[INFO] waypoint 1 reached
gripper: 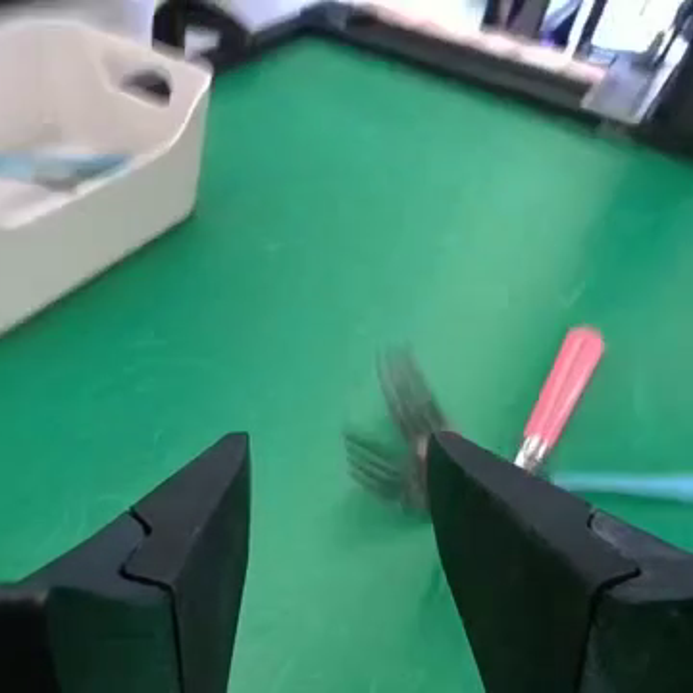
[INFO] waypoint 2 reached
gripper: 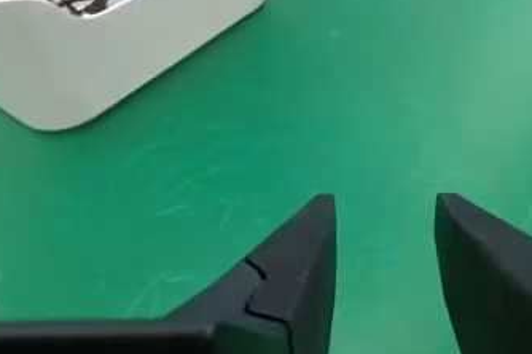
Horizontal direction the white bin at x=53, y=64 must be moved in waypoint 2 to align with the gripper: right.
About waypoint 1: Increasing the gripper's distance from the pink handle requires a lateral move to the left.
